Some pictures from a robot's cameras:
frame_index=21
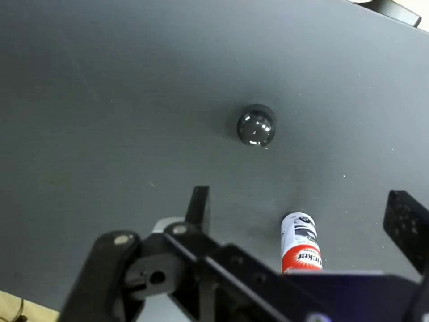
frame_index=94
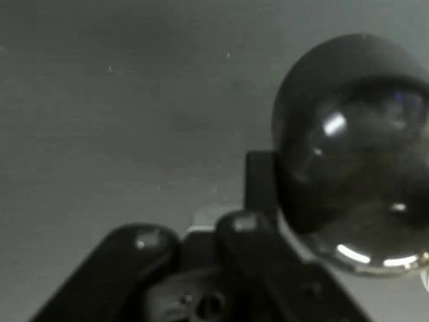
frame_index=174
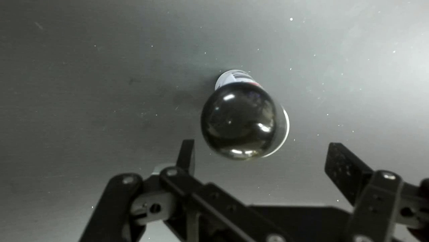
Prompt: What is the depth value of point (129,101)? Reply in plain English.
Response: The camera sees point (129,101) at a depth of 326 mm.

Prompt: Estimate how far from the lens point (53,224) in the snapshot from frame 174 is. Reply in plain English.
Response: From where the picture was taken, point (53,224) in the snapshot from frame 174 is about 390 mm away.

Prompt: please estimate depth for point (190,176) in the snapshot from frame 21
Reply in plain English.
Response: Along the camera's viewing axis, point (190,176) in the snapshot from frame 21 is 517 mm out.

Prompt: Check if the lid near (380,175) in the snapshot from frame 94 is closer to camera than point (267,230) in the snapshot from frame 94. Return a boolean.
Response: False

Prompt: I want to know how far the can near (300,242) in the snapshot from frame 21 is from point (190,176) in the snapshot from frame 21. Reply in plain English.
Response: Between the can near (300,242) in the snapshot from frame 21 and point (190,176) in the snapshot from frame 21, the distance is 194 mm.

